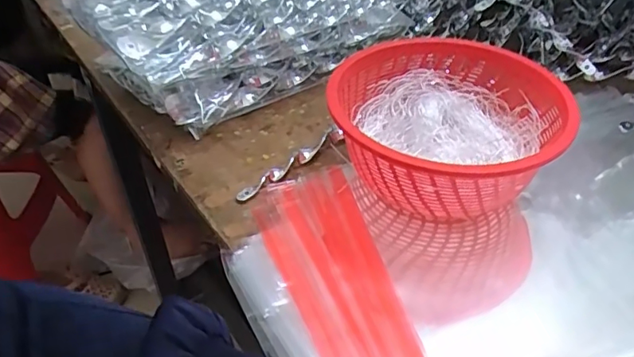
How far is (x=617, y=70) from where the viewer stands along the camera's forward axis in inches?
21.78

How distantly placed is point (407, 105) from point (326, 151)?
3.35 inches

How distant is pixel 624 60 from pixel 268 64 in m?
0.377

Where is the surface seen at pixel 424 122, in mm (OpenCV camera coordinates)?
(92, -48, 445)

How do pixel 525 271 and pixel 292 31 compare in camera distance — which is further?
pixel 292 31

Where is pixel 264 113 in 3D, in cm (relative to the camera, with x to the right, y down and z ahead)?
(-5.3, -6.5, 52.6)

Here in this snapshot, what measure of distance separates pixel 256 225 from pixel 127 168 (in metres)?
0.685

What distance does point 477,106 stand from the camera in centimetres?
46.7

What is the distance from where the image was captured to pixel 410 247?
1.357ft

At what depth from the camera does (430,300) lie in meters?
0.433

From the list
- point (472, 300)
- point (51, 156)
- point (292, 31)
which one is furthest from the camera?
point (51, 156)

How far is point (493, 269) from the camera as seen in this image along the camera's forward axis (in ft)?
1.411

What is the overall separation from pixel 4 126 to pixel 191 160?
1.751ft

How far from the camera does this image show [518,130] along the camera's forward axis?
444 millimetres

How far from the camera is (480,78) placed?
1.549 feet

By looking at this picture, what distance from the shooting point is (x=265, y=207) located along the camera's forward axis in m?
0.419

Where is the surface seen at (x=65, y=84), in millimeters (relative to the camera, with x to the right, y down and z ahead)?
(-418, -156, 870)

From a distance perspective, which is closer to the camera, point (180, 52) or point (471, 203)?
point (471, 203)

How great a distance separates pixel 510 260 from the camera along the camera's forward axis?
17.20 inches

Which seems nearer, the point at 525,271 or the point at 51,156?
the point at 525,271

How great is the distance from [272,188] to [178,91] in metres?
0.139

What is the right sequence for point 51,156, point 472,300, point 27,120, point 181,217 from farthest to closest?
point 51,156 > point 181,217 > point 27,120 > point 472,300

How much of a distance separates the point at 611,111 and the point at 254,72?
1.213 feet
